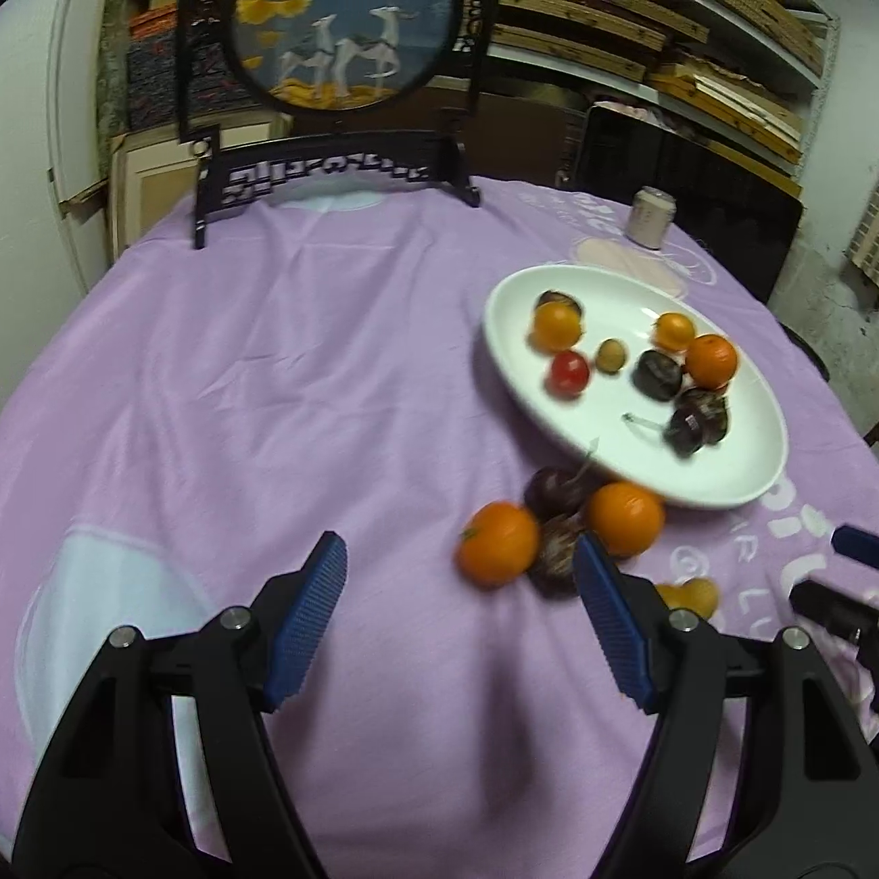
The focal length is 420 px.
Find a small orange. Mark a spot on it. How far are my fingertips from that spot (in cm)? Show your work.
Where the fingertips would meet: at (456, 537), depth ≈ 13.1 cm
Small orange: at (500, 538), depth ≈ 16.9 cm
Forward = object depth - fingertip depth = 16.9 - 13.1 = 3.8 cm
Right of the fingertips ≈ 1.9 cm
Down from the fingertips ≈ 1.1 cm
Distance = √(forward² + right² + down²) = √(3.8² + 1.9² + 1.1²) = 4.4 cm
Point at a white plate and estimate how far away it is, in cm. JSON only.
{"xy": [729, 474], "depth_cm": 24.5}
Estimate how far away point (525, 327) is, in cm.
30.8
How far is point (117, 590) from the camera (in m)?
0.137
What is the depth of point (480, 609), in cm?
17.5
